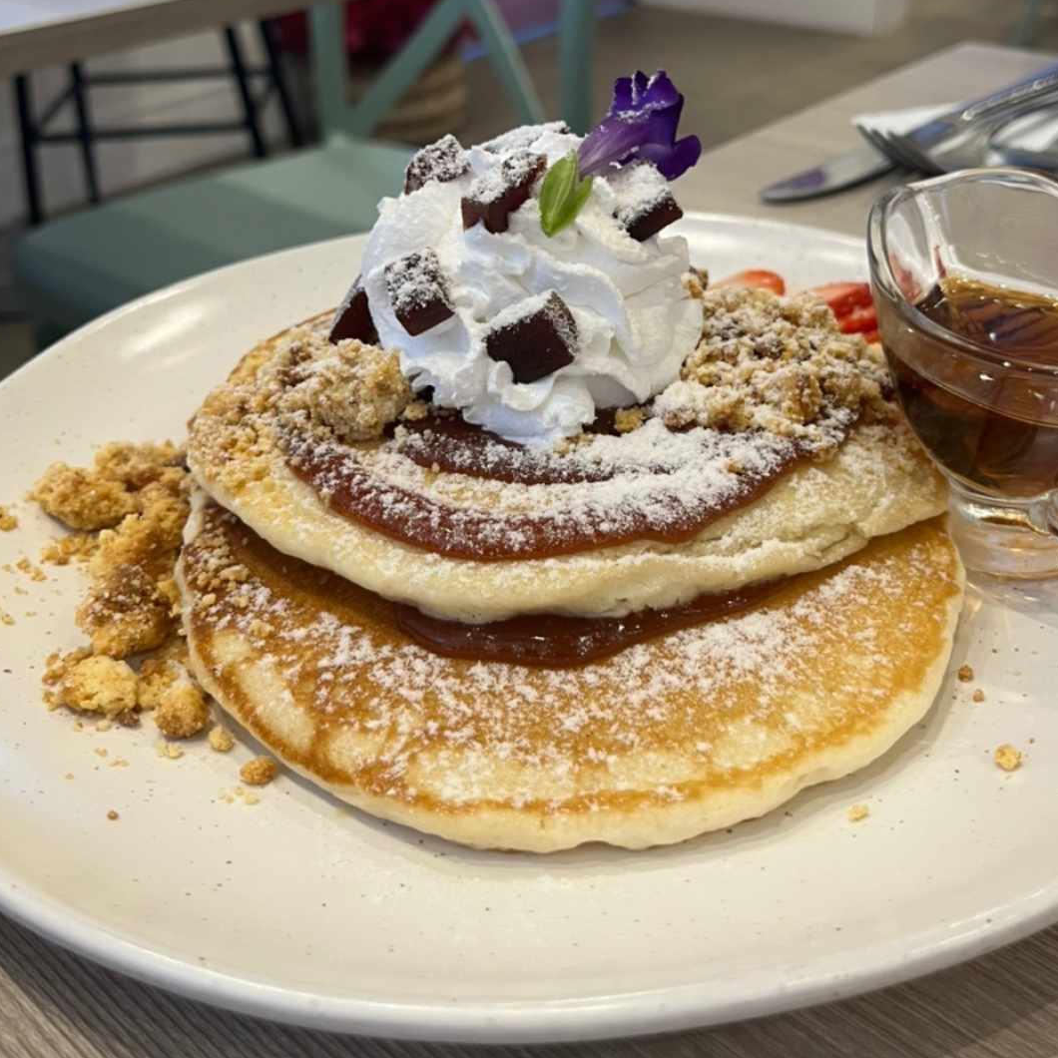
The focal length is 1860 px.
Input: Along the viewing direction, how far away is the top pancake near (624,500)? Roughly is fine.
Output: 39 cm
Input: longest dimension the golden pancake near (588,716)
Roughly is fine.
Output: 15 cm
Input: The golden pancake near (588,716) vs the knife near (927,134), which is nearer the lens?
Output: the golden pancake
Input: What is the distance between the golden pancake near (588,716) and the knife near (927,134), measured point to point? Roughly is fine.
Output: 31 cm
